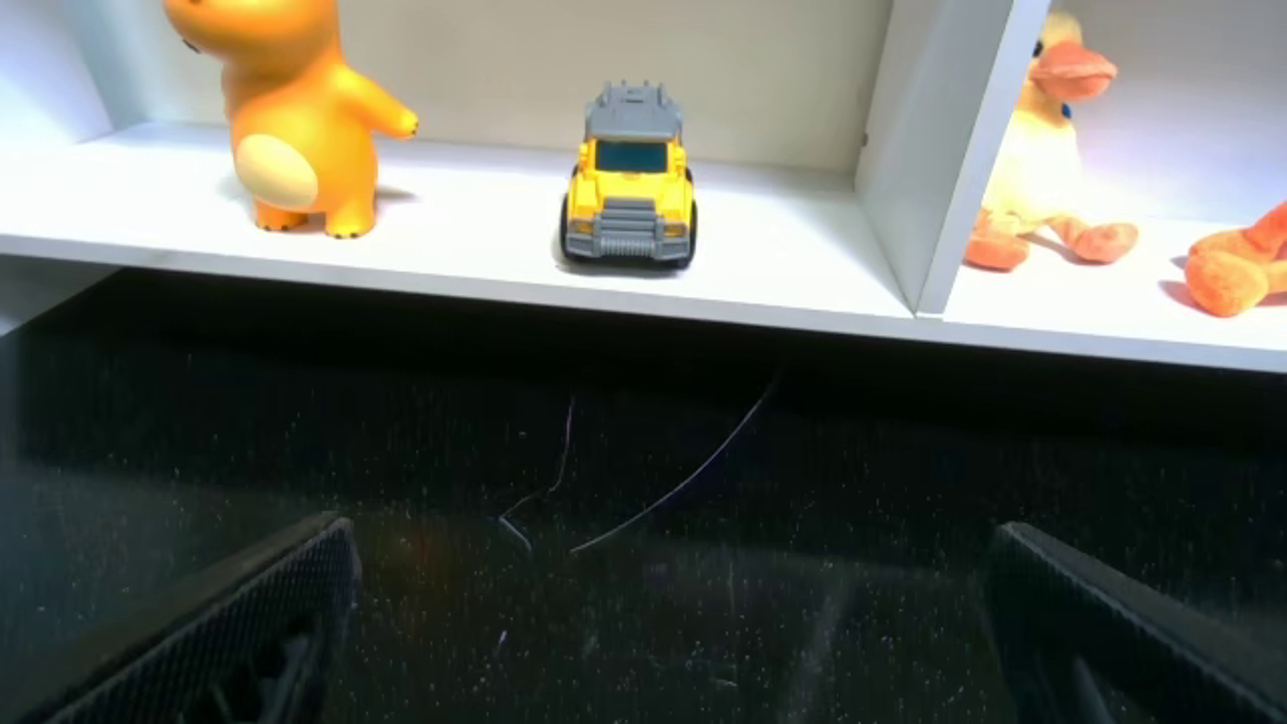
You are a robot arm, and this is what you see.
Prompt: In the camera view, does sliding the soft plush duckling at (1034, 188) away from the yellow toy truck mean moving it right or left?
Response: Right

Prompt: To put the soft plush duckling on the opposite side of the yellow toy truck in the camera's view, should it be moved right or left?
Response: Left

